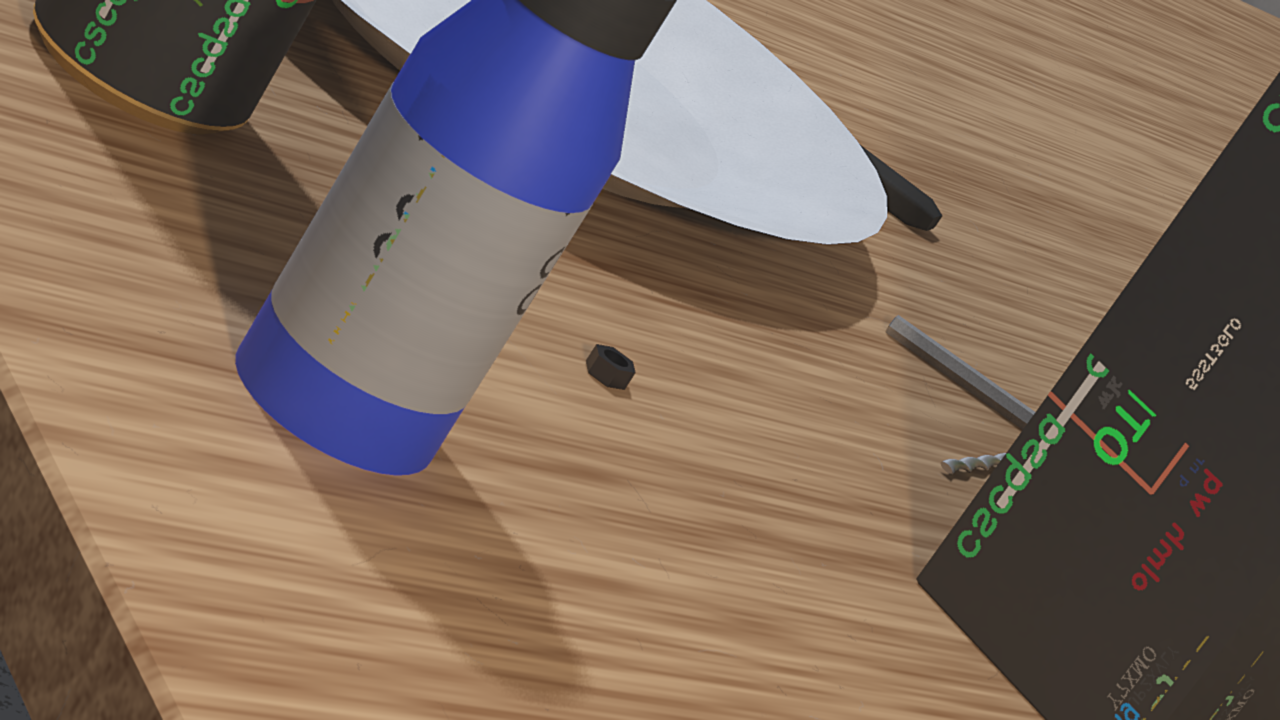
the spot at pixel (312, 346)-to-spot at pixel (743, 203) depth gap: 24.0 centimetres.
the nut at (610, 367) → the spot at pixel (771, 59) length: 25.7 centimetres.
the spot at pixel (1041, 610) z distance from camera: 60.9 centimetres.
camera depth of the nut at (610, 367): 62.8 centimetres.
depth to the spot at pixel (100, 366): 50.9 centimetres.
the spot at pixel (830, 46) z-depth: 100.4 centimetres.
less depth (the spot at pixel (771, 59) vs the spot at pixel (1096, 93)): The spot at pixel (771, 59).
